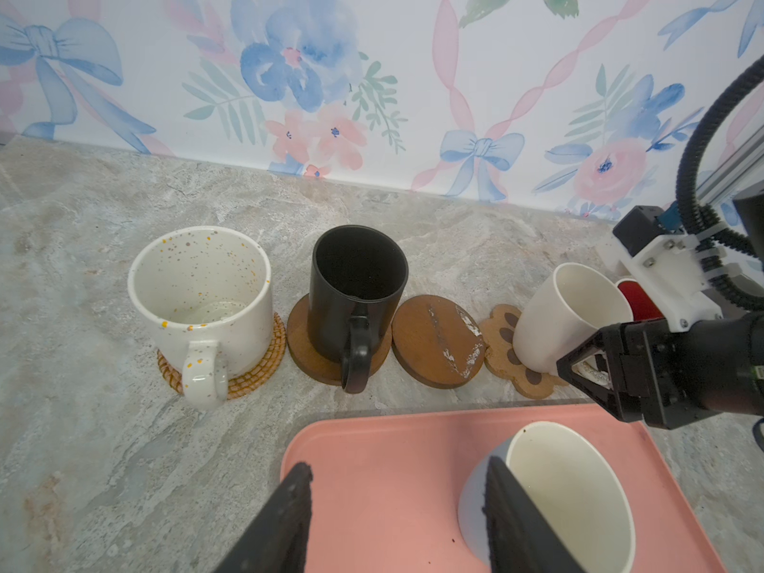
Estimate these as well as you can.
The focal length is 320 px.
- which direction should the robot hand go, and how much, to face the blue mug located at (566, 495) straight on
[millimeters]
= right 124 and down 139
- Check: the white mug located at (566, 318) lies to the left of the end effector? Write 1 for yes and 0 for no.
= 0
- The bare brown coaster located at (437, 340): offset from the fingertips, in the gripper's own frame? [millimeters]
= right 48, down 117 and forward 231
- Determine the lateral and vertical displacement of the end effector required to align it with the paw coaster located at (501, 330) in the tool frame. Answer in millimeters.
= right 132 and down 129
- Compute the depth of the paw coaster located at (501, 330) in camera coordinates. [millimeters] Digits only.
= 393
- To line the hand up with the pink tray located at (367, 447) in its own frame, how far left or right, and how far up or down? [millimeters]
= left 23 and down 151
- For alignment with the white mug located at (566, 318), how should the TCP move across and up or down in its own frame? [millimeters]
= right 158 and down 66
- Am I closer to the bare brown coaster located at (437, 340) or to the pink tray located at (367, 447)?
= pink tray
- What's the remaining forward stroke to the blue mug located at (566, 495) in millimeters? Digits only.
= 82
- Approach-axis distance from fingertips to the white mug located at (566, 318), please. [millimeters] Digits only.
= 189
